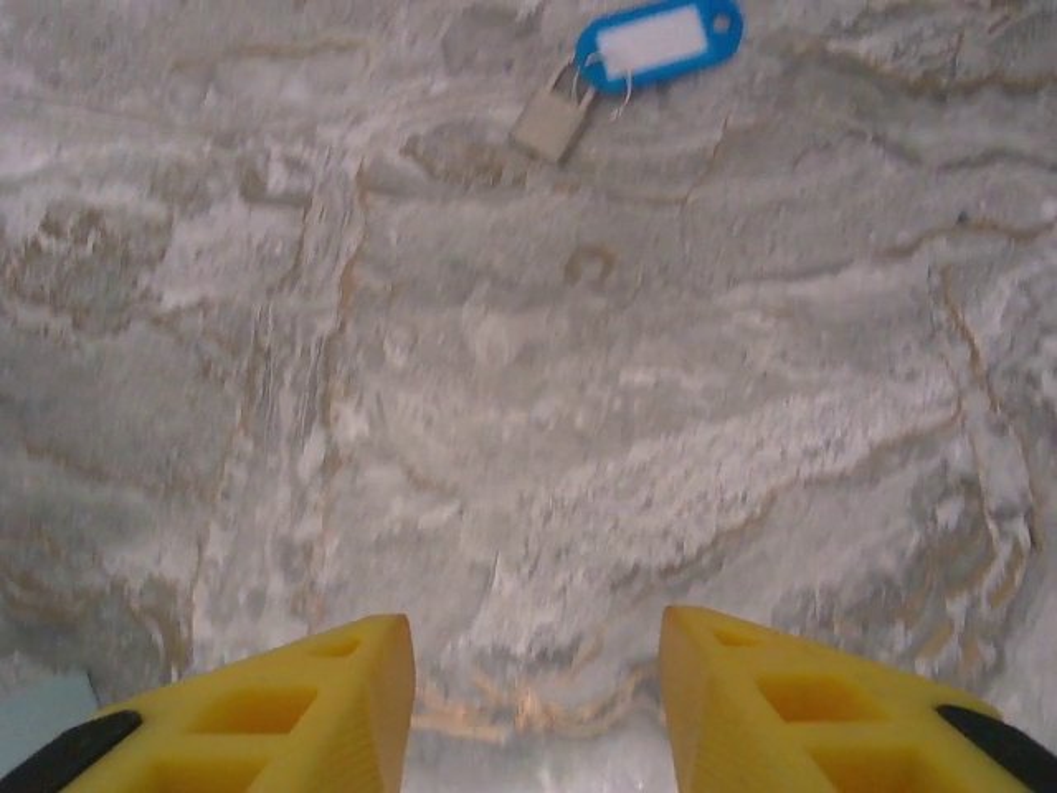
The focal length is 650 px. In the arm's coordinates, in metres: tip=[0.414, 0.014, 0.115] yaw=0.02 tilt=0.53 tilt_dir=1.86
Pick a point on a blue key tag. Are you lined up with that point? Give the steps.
Blue key tag: at (659, 42)
Spot straight below the gripper: (588, 541)
Offset right in the image ~ 0.026 m
Offset up in the image ~ 0.143 m
Image right, in the arm's axes = (cos(yaw), sin(yaw)) = (cos(0.02), sin(0.02)) = (1.000, 0.020)
Image up, in the arm's axes = (-sin(yaw), cos(yaw)) = (-0.020, 1.000)
Move = offset right * image right + offset up * image up = 0.026 * (1.000, 0.020) + 0.143 * (-0.020, 1.000) = (0.023, 0.144) m
Goal = tip + move = (0.414, 0.014) + (0.023, 0.144) = (0.437, 0.158) m
Length of the move = sqrt(0.023**2 + 0.144**2) = 0.146 m
Lined up (within 0.02 m)? 0.146 >= 0.02, so no
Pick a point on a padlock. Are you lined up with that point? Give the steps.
Padlock: at (550, 119)
Spot straight below the gripper: (588, 541)
Offset right in the image ~ -0.006 m
Offset up in the image ~ 0.125 m
Image right, in the arm's axes = (cos(yaw), sin(yaw)) = (cos(0.02), sin(0.02)) = (1.000, 0.020)
Image up, in the arm's axes = (-sin(yaw), cos(yaw)) = (-0.020, 1.000)
Move = offset right * image right + offset up * image up = -0.006 * (1.000, 0.020) + 0.125 * (-0.020, 1.000) = (-0.009, 0.125) m
Goal = tip + move = (0.414, 0.014) + (-0.009, 0.125) = (0.405, 0.139) m
Length of the move = sqrt((-0.009)**2 + 0.125**2) = 0.125 m
Lined up (within 0.02 m)? 0.125 >= 0.02, so no
